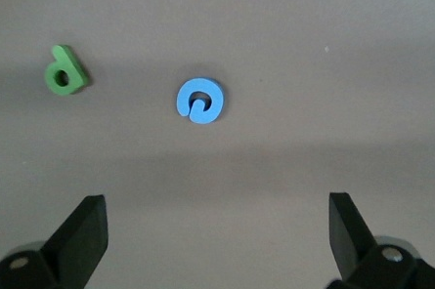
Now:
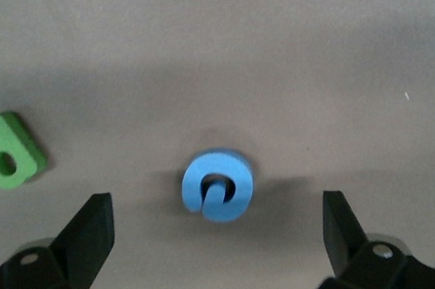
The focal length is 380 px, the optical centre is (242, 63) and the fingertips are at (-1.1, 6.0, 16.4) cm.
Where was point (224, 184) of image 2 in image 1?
[205, 99]
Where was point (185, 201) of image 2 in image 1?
[178, 108]
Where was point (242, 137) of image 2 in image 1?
[219, 69]
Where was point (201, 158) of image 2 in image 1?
[191, 81]
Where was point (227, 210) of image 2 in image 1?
[205, 116]
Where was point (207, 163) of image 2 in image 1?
[194, 85]
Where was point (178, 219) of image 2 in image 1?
[173, 122]
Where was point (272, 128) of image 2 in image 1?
[238, 65]
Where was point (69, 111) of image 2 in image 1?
[105, 47]
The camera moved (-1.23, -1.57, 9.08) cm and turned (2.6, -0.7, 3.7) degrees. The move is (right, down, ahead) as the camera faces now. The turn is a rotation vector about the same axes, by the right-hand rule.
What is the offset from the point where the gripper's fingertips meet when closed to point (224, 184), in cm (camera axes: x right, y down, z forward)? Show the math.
In image 1: (205, 99)
Lens distortion: small
Corrected for the turn = (205, 99) rotated by (-2.6, 0.7, -3.7) degrees = (212, 119)
Parallax in y = 119 - 184 = -65 px
Pixels from centre = 119 - 63 = 56 px
Depth = (focal length * move down - pixels from centre * move ahead) / parallax = (380 * (-1.57) - 56 * 9.08) / (-65) = (-596.6 - 508.48) / (-65) = -1105.08 / (-65) = 17.0 cm
Right of the camera = (x - centre x) * depth / focal length = (224 - 242) * 17.0 / 380 = -0.8 cm
Down from the camera = (y - centre y) * depth / focal length = (184 - 63) * 17.0 / 380 = 5.4 cm
Offset = (right, down, depth) - fingertips = (-0.8, 5.4, 17.0) - (-1.1, 6.0, 16.4) = (0.3, -0.6, 0.6) cm
Between the fingers? maybe
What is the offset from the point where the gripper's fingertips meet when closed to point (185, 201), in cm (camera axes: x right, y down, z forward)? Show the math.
In image 1: (178, 108)
Lens distortion: small
Corrected for the turn = (178, 108) rotated by (-2.6, 0.7, -3.7) degrees = (186, 129)
Parallax in y = 129 - 201 = -72 px
Pixels from centre = 129 - 63 = 66 px
Depth = (focal length * move down - pixels from centre * move ahead) / parallax = (380 * (-1.57) - 66 * 9.08) / (-72) = (-596.6 - 599.28) / (-72) = -1195.88 / (-72) = 16.6 cm
Right of the camera = (x - centre x) * depth / focal length = (185 - 242) * 16.6 / 380 = -2.5 cm
Down from the camera = (y - centre y) * depth / focal length = (201 - 63) * 16.6 / 380 = 6.0 cm
Offset = (right, down, depth) - fingertips = (-2.5, 6.0, 16.6) - (-1.1, 6.0, 16.4) = (-1.4, 0.0, 0.2) cm
Between the fingers? yes
